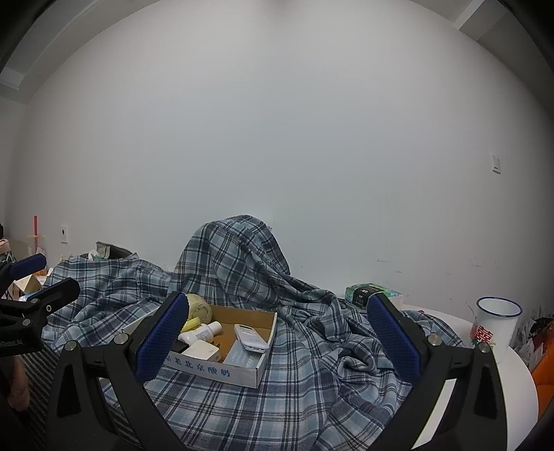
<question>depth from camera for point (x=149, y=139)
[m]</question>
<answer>I'd say 0.618 metres.</answer>
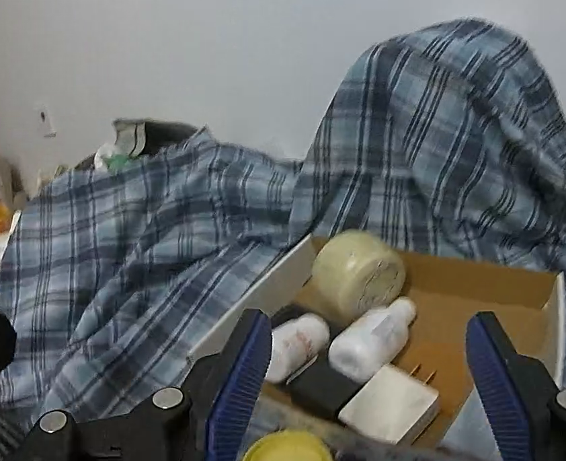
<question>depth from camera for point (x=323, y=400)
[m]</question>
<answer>I'd say 0.245 metres.</answer>
